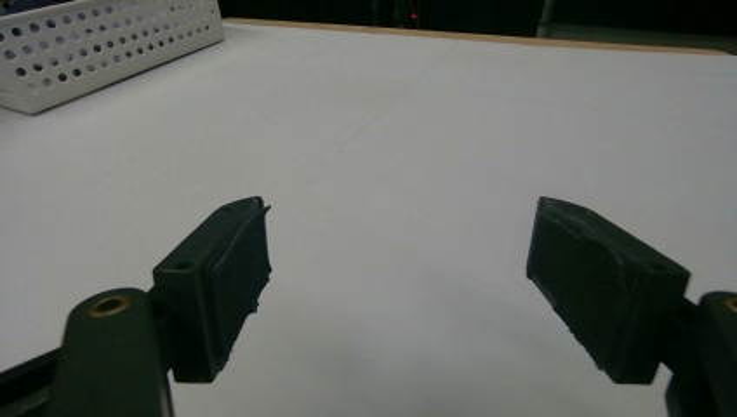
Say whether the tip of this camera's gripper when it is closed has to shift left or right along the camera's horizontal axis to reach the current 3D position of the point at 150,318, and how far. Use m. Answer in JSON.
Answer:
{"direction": "left", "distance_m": 0.043}

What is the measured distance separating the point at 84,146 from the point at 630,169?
402mm

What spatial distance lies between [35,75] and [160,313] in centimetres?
43.1

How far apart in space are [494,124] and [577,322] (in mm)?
230

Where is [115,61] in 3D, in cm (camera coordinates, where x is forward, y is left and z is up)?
(41.3, 27.8, 16.1)

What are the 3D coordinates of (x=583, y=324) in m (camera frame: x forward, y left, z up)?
(0.081, -0.046, -0.025)

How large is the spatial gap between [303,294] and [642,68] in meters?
0.376

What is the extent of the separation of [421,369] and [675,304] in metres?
0.095

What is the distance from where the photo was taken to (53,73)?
36.9cm

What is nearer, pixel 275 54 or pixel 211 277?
pixel 211 277

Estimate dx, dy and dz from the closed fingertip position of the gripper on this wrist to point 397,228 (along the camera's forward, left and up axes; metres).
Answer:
(0.093, -0.007, -0.005)

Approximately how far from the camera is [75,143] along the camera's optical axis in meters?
0.313

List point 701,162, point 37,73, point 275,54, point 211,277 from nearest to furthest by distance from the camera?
point 211,277
point 701,162
point 37,73
point 275,54

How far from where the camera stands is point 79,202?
0.809ft

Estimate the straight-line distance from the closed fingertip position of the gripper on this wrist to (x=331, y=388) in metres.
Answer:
0.071

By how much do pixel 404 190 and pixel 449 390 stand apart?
123 mm

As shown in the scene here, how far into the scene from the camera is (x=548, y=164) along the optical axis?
0.796ft

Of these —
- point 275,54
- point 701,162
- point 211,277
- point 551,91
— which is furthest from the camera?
point 275,54

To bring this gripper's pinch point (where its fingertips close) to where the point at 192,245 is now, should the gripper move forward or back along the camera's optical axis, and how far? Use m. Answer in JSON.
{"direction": "back", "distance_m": 0.040}

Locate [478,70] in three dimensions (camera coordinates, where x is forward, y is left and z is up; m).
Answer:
(0.376, -0.111, 0.138)

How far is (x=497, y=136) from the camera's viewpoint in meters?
0.274

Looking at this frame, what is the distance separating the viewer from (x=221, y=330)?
7.1 centimetres

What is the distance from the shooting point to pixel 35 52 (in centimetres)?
35.4

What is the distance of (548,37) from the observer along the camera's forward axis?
1495 millimetres

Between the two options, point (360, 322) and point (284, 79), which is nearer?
point (360, 322)

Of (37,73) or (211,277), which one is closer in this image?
(211,277)

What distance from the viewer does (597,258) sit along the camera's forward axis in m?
0.076
